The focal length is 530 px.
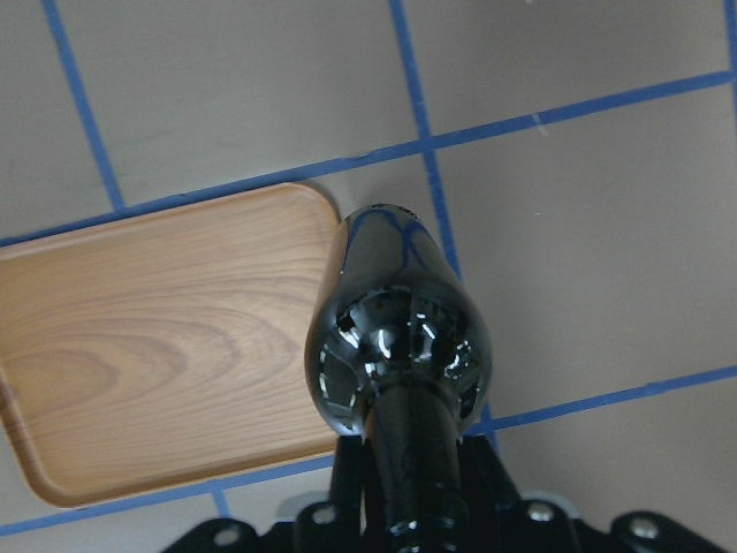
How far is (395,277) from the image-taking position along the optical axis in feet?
0.666

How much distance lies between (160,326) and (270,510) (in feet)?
0.620

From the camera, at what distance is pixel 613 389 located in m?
0.457

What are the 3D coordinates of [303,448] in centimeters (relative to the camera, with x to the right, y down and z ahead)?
(-5.8, 14.6, 45.8)

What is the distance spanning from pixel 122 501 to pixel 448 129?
1.373 feet

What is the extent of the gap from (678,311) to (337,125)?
12.53 inches

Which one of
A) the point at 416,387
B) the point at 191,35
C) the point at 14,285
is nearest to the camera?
the point at 416,387

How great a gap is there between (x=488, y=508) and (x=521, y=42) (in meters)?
0.366

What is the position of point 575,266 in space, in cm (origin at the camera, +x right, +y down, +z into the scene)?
(16.5, -1.0, 43.4)

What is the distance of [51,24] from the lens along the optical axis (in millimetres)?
386

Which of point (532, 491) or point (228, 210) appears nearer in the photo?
point (228, 210)

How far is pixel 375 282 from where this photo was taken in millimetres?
200

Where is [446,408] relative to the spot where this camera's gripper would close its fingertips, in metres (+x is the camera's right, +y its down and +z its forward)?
(0.011, -0.017, 0.007)

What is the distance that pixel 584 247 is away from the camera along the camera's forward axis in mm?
431

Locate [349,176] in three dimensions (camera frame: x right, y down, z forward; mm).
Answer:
(-17, -79, 414)

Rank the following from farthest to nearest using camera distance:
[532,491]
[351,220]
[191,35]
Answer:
[532,491] → [191,35] → [351,220]

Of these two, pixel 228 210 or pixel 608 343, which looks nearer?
pixel 228 210

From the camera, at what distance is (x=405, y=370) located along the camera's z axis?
178 mm

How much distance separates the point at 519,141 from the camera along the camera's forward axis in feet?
1.351

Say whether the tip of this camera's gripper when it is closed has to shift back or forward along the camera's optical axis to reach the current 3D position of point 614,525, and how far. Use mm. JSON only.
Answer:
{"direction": "back", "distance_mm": 51}

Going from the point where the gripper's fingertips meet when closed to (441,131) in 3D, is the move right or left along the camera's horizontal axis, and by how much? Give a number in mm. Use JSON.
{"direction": "right", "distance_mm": 41}

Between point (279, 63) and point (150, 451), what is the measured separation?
33.4 cm

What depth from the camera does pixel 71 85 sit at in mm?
395

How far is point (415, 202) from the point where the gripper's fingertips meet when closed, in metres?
0.285

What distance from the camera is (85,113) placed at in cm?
39.9

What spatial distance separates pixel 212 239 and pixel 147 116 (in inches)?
4.01

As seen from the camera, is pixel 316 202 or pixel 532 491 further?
pixel 532 491
